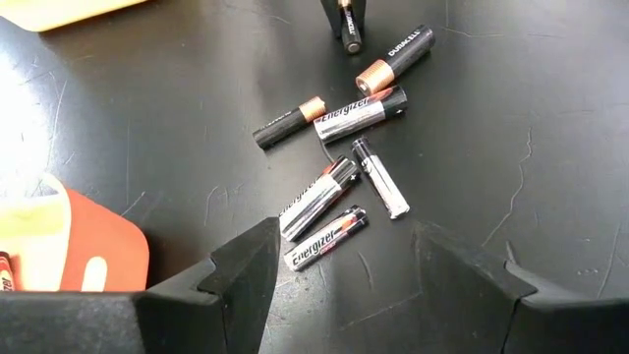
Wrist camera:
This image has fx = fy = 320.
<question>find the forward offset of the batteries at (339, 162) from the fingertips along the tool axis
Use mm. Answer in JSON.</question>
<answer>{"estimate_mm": 61}</answer>
